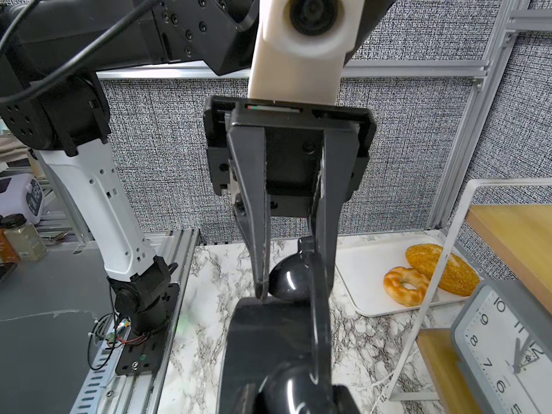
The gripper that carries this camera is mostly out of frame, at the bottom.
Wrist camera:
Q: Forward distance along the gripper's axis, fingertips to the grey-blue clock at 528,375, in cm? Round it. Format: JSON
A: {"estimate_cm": 12}
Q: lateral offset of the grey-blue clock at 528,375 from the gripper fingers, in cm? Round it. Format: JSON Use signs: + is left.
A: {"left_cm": -21}
